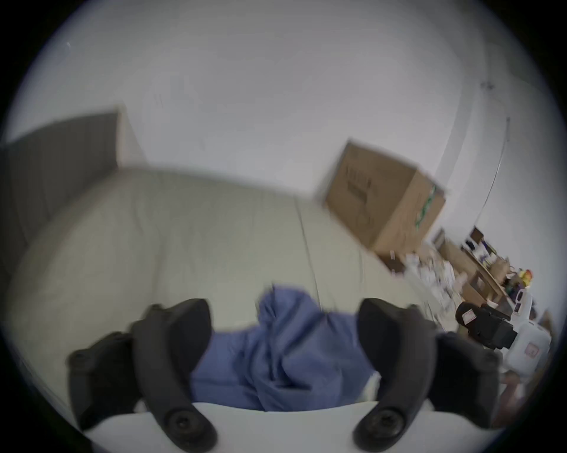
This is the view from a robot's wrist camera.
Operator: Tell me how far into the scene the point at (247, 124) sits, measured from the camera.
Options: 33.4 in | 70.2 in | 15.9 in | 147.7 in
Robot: 33.4 in
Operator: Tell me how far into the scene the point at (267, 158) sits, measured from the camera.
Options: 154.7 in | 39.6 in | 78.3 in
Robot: 39.6 in
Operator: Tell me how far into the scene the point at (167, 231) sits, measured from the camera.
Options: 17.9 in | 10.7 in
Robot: 17.9 in
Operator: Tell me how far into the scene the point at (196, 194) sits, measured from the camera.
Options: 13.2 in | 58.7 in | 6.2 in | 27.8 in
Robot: 27.8 in
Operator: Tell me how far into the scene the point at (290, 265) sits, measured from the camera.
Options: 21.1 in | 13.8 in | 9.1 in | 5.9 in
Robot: 21.1 in
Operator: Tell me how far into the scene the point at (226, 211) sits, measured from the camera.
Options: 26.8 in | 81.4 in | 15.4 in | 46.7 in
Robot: 26.8 in
